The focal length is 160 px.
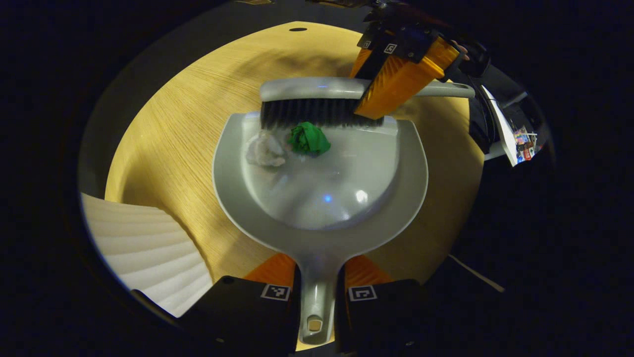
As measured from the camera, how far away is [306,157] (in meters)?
0.148

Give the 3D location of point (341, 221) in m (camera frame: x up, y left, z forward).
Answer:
(-0.043, -0.023, 0.141)

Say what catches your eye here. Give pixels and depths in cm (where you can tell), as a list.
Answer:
- small broom [317, 101]
- white paper wad [266, 149]
- wooden desktop [168, 144]
- grey dustpan [321, 198]: 14.5 cm
- green paper wad [308, 138]

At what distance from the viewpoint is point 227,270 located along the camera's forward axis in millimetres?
159

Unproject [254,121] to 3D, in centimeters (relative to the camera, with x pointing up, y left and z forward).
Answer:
(7.0, 6.4, 14.3)

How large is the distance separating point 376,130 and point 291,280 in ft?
0.533

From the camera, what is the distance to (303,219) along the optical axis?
141 millimetres

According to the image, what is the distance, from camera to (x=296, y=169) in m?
0.147

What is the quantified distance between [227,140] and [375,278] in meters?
0.174

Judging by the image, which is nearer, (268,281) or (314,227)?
(268,281)

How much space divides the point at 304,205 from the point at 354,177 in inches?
2.19

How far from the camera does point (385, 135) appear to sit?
147mm

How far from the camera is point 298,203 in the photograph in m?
0.144

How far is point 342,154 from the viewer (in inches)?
5.82

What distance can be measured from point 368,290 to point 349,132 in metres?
0.147

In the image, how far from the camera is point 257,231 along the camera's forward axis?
0.112 meters

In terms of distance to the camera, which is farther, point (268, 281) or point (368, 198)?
point (368, 198)
